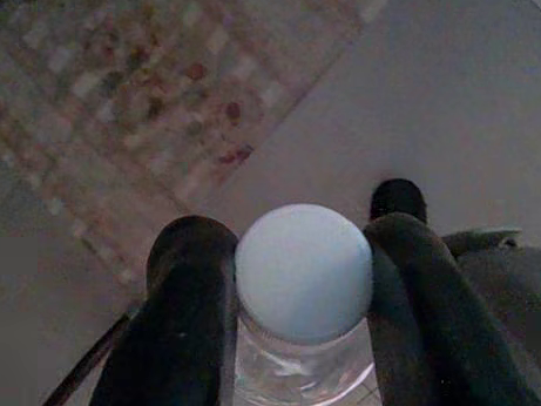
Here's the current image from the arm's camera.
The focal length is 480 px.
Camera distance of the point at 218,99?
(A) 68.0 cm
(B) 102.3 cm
A
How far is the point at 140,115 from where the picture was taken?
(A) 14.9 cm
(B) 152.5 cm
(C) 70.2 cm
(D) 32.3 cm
C
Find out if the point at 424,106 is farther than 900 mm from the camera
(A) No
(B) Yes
A
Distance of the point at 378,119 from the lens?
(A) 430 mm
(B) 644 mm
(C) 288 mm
B
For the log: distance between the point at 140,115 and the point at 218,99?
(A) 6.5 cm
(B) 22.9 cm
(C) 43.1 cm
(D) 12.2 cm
D
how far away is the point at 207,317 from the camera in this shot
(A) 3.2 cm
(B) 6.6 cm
B
